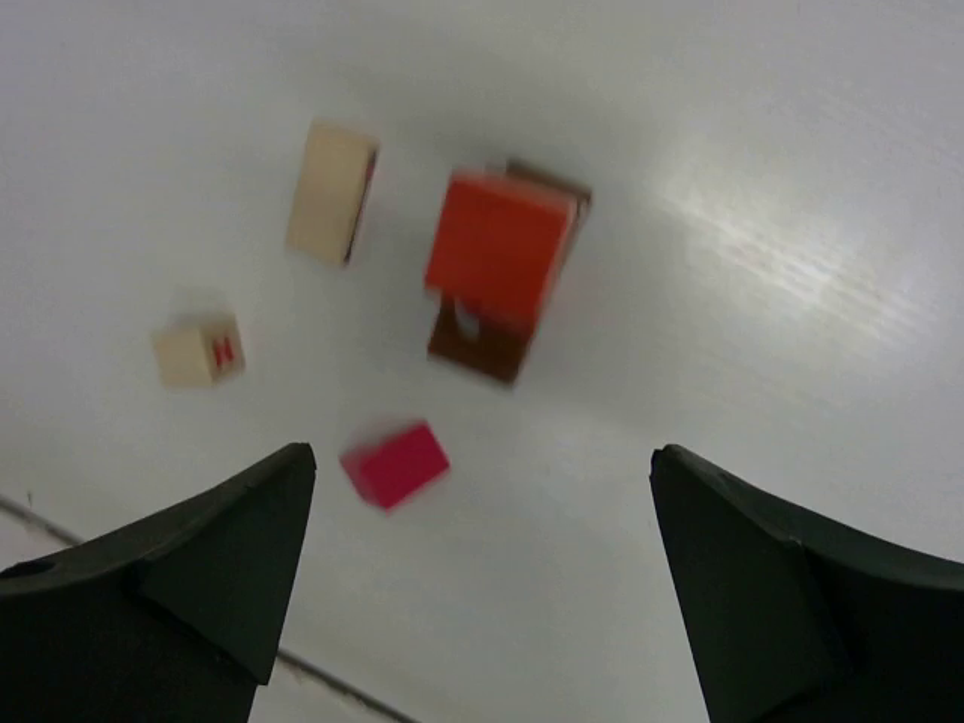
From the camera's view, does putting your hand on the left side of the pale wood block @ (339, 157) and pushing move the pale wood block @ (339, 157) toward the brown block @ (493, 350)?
yes

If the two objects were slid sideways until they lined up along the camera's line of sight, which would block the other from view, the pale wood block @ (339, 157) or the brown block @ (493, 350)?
the brown block

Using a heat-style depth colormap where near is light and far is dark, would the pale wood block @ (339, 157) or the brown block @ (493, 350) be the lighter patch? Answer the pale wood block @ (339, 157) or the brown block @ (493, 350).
the brown block

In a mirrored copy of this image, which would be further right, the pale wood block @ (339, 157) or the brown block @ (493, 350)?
the pale wood block

